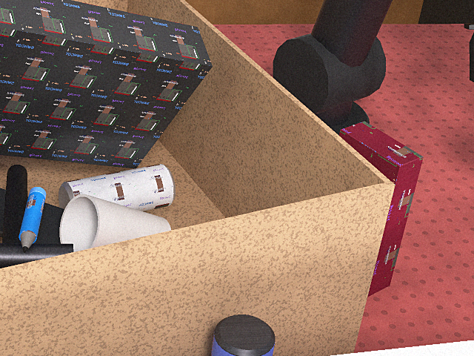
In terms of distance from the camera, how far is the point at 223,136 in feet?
3.788

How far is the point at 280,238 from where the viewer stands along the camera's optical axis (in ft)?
2.775

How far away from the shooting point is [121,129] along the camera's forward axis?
1099 mm

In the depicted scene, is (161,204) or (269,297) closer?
(269,297)

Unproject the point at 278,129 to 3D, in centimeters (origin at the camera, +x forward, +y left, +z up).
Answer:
(103.7, -4.5, 5.3)

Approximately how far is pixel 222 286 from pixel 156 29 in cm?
33.5

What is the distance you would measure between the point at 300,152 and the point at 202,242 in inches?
9.53

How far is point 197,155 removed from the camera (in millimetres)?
1227

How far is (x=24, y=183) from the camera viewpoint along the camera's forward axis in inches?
44.22

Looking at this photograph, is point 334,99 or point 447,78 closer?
point 334,99

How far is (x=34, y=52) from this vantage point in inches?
37.49

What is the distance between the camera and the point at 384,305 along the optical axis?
1.085 meters

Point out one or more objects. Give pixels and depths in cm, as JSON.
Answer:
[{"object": "cup", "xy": [109, 223], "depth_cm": 100.7}, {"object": "marker", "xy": [32, 217], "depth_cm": 92.1}]

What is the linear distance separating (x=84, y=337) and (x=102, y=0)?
648 millimetres

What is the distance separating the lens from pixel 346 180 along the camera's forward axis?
3.087 ft

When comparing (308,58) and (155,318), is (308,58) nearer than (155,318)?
No

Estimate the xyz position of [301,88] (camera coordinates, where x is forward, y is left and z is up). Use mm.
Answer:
(1316, -88, 123)

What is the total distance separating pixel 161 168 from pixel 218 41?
0.559 feet
